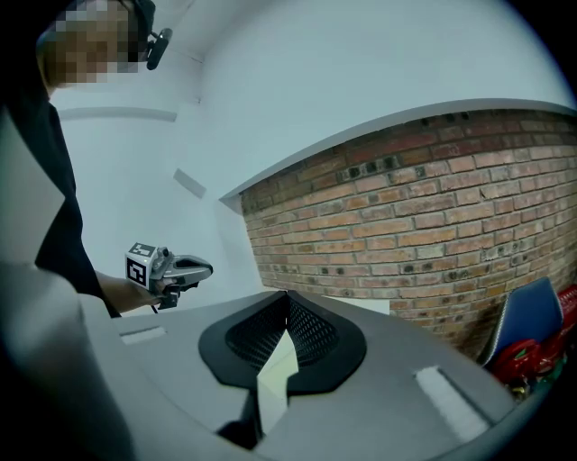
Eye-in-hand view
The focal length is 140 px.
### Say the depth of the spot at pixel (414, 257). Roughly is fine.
40 cm

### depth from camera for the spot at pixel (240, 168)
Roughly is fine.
61 cm

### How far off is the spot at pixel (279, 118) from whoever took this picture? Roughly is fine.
44 cm

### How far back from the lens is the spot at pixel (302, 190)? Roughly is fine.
63 cm

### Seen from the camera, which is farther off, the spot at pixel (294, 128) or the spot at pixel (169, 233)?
The spot at pixel (169, 233)

